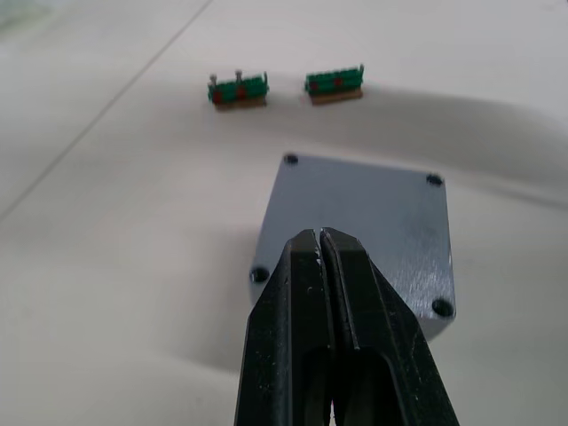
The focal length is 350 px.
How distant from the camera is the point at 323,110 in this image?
284mm

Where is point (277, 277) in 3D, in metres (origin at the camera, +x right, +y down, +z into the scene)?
(-0.002, 0.013, 0.072)

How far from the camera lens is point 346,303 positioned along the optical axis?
6.4cm

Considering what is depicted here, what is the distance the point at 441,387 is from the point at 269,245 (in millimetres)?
86

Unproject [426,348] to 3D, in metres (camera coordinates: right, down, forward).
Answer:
(0.025, 0.024, 0.060)

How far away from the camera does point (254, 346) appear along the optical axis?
0.060 meters

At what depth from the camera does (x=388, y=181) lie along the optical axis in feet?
0.503

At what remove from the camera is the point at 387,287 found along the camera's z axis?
6.9 centimetres

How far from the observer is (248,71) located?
1.047 ft

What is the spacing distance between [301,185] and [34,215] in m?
0.189

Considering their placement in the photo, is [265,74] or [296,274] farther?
[265,74]

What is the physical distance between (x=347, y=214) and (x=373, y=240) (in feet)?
0.051

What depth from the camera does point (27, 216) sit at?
0.227 m

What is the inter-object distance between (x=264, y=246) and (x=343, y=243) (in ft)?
0.191

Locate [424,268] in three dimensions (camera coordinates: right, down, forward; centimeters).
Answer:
(5.2, 2.1, 13.0)

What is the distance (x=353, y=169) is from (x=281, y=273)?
97 millimetres

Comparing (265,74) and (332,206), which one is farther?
(265,74)

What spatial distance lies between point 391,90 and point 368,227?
7.99 inches

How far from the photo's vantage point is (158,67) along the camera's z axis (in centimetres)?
32.8

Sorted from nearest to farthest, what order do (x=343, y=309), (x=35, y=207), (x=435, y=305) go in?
(x=343, y=309) < (x=435, y=305) < (x=35, y=207)

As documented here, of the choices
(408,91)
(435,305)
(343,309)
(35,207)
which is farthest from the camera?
(408,91)

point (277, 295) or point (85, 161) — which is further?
point (85, 161)

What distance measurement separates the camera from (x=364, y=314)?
62mm
